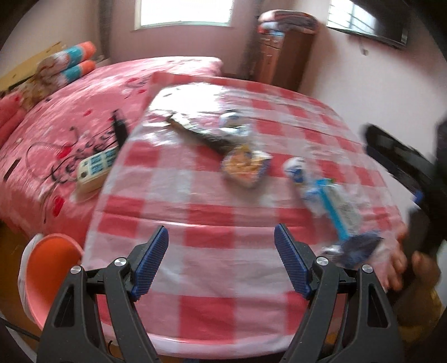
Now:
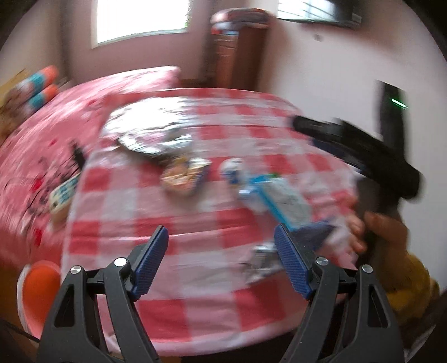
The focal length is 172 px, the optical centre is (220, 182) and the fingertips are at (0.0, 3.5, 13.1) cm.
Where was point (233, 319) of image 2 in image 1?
[280, 322]
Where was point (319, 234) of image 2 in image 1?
[372, 244]
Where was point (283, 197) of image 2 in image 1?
[342, 203]
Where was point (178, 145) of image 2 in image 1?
[239, 133]
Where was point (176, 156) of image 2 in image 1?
[237, 144]
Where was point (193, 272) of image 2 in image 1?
[249, 269]
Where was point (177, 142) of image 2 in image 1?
[238, 130]
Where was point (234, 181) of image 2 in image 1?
[299, 179]
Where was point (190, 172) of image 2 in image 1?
[252, 163]
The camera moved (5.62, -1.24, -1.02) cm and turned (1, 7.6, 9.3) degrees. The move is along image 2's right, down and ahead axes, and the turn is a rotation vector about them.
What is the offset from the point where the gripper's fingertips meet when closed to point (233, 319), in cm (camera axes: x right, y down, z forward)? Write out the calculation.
Match in image 1: (280, 322)
Lens distortion: too large to triangulate
Depth ≈ 14.5 cm
Right of the camera ≈ 1.4 cm
Down from the camera ≈ 15.2 cm
Offset = (right, down, depth) − fingertips = (1.4, 15.2, 14.5) − (0.0, 3.5, 13.1) = (1.4, 11.7, 1.4) cm
Between the fingers? no
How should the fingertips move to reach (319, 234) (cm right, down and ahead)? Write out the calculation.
Match in image 1: (372, 244)
Lens distortion: too large to triangulate
Depth ≈ 16.5 cm
Right of the camera ≈ 11.2 cm
Down from the camera ≈ 5.9 cm
Offset = (right, down, depth) − fingertips = (11.2, 5.9, 16.5) − (0.0, 3.5, 13.1) = (11.2, 2.4, 3.4) cm
Between the fingers? no
